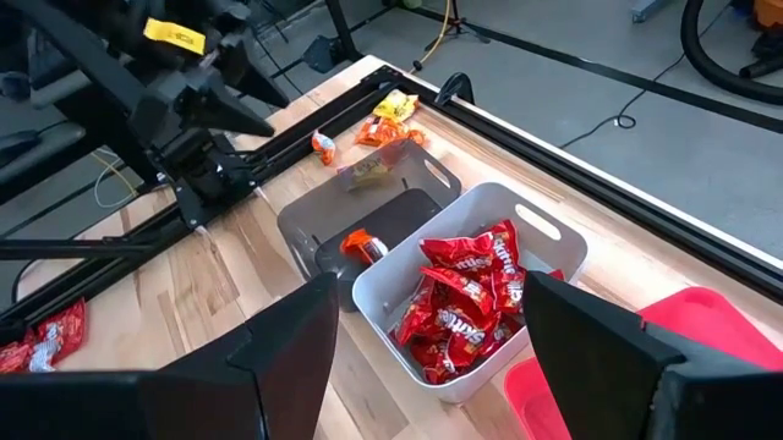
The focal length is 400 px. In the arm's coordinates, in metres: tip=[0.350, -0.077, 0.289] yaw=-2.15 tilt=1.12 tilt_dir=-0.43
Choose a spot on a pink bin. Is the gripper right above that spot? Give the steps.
Pink bin: pixel (704, 320)
Spot straight below the gripper: below the picture
Error right in the picture: about 0.168 m
Error up in the picture: about 0.097 m
Picture right, in the arm's axes = (cos(yaw), sin(yaw)) = (cos(-2.15), sin(-2.15)) = (-0.547, -0.837)
Picture up, in the arm's axes = (-sin(yaw), cos(yaw)) = (0.837, -0.547)
Move = error right * picture right + error up * picture up = 0.168 * (-0.547, -0.837) + 0.097 * (0.837, -0.547) = (-0.011, -0.194) m
Goal = tip + move = (0.350, -0.077) + (-0.011, -0.194) = (0.339, -0.271) m
Length of the move = sqrt((-0.011)^2 + (-0.194)^2) = 0.194 m
Lined up (within 0.02 m)? 0.194 >= 0.02, so no
